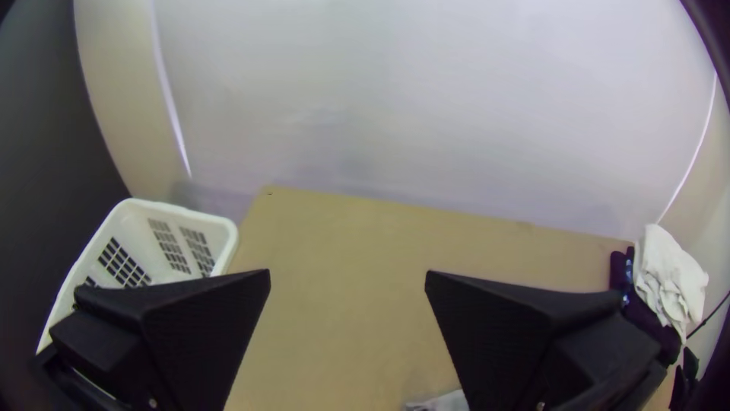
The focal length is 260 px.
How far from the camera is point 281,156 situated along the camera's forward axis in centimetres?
66.2

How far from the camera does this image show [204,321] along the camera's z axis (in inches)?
2.36

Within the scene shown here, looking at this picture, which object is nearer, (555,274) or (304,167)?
(555,274)

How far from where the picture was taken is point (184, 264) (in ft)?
1.971

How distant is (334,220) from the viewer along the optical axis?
503 millimetres

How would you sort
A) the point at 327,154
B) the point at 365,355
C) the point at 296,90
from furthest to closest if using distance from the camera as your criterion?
1. the point at 327,154
2. the point at 296,90
3. the point at 365,355

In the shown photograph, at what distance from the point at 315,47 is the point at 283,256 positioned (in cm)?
41.5

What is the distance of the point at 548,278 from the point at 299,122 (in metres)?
0.649

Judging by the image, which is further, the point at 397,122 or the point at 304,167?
the point at 304,167

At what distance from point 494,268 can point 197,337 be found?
0.493 meters

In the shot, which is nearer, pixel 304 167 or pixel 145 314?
pixel 145 314

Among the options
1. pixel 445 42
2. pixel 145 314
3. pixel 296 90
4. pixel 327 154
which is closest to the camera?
pixel 145 314

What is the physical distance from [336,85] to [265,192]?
0.903 feet

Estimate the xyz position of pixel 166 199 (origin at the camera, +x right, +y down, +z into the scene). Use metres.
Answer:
(-0.767, -0.045, 0.930)

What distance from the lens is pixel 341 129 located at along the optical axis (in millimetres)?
581

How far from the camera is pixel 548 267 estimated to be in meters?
0.422

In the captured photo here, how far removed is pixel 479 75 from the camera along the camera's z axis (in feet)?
1.407

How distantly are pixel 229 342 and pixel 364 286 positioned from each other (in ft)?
1.142

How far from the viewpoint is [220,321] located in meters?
0.068

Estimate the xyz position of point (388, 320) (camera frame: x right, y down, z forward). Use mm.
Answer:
(63, 163, 362)

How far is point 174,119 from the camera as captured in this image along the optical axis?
0.643m

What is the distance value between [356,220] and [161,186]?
0.876 m

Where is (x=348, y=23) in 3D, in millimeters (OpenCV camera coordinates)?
(4, -360, 414)
